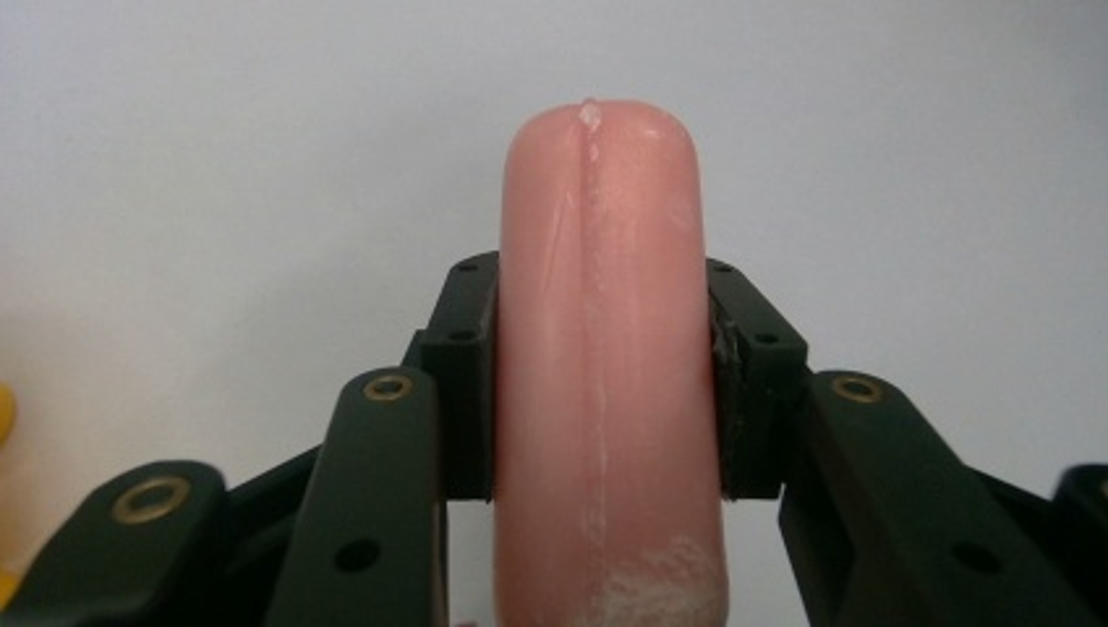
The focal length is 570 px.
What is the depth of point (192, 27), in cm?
22.4
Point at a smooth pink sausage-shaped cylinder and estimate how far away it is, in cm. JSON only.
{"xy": [610, 536], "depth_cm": 7.2}
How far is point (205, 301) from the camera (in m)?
0.186
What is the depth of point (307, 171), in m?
0.205
